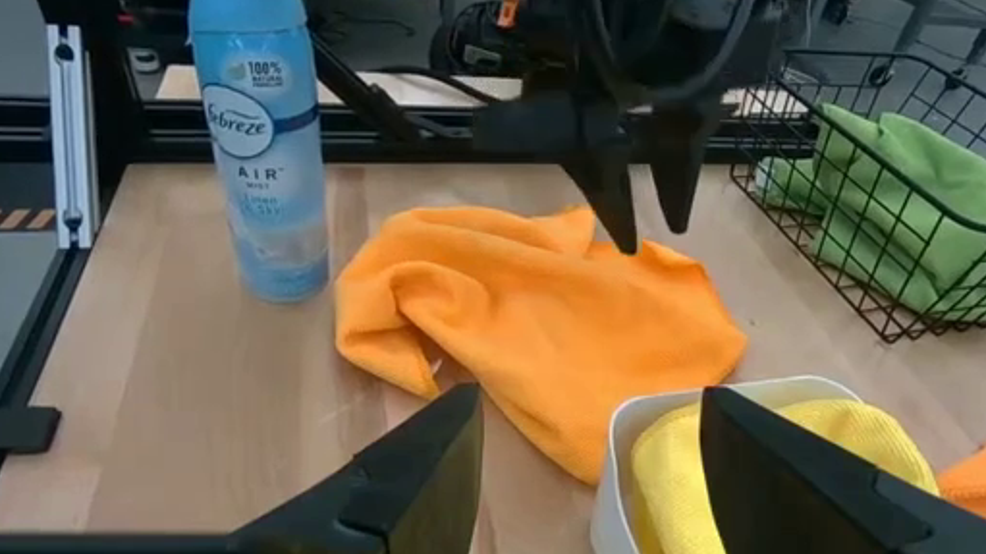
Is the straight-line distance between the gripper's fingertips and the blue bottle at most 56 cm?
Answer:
Yes
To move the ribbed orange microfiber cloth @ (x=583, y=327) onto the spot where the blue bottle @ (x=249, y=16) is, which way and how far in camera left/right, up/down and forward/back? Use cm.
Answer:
16.5 cm to the left; 15.1 cm up; 11.4 cm back
